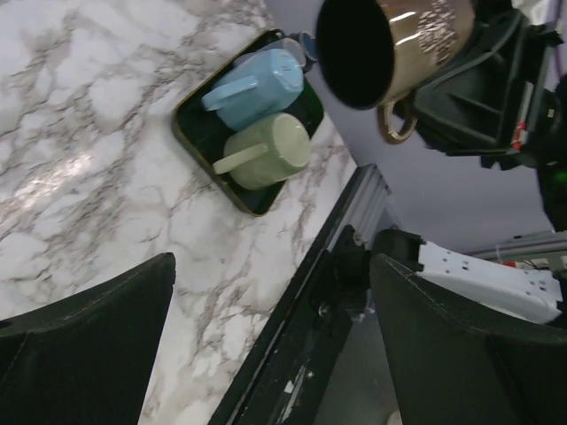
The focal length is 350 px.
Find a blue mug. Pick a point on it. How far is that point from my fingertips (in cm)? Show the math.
Where the fingertips would meet: pixel (270, 260), depth ≈ 14.9 cm
Blue mug: pixel (260, 88), depth ≈ 43.0 cm
Forward = object depth - fingertip depth = 43.0 - 14.9 = 28.1 cm
Right of the fingertips ≈ -2.5 cm
Down from the fingertips ≈ -17.9 cm
Total distance = sqrt(forward^2 + right^2 + down^2) = sqrt(28.1^2 + (-2.5)^2 + (-17.9)^2) = 33.4 cm
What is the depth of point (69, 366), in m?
0.077
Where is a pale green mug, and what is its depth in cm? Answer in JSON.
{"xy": [270, 150], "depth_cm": 42.5}
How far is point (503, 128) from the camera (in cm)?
23.3
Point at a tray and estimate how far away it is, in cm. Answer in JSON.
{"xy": [199, 130], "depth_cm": 45.3}
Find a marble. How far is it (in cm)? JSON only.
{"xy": [103, 194], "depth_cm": 35.0}
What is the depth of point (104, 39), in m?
0.385
